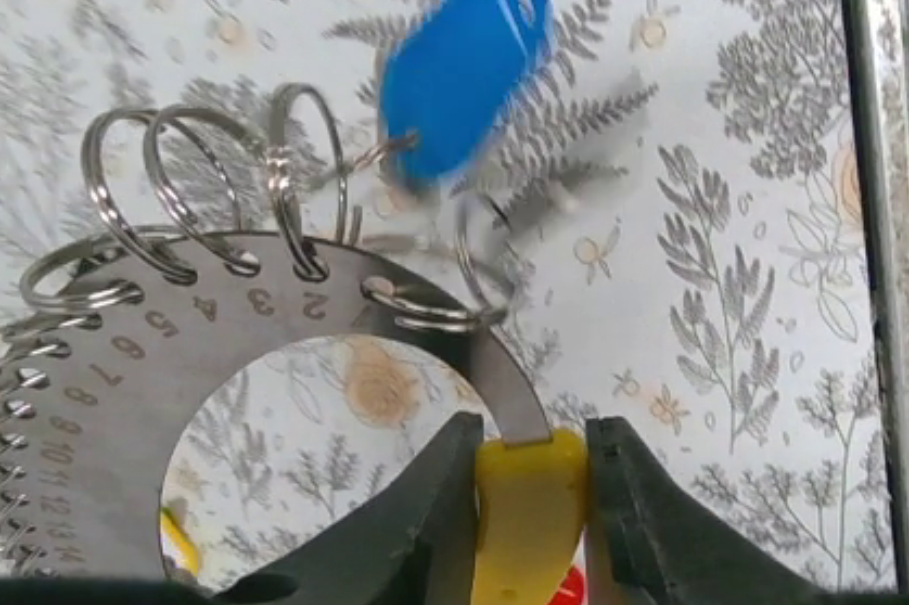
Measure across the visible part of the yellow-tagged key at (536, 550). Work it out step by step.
Actual size ≈ 1.5 cm
Opposite edges: (478, 547), (573, 552)
Apparent size = √((573 − 478)² + (552 − 547)²) = 95 px
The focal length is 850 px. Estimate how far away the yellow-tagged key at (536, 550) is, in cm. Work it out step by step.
Depth = focal length × actual size / apparent size = 850 × 1.5 / 95 = 13.4 cm
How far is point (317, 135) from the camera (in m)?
0.292
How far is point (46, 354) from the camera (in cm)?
10.0
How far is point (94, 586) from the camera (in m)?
0.034
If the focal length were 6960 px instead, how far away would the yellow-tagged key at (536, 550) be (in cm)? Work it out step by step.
Depth = focal length × actual size / apparent size = 6960 × 1.5 / 95 = 109.9 cm
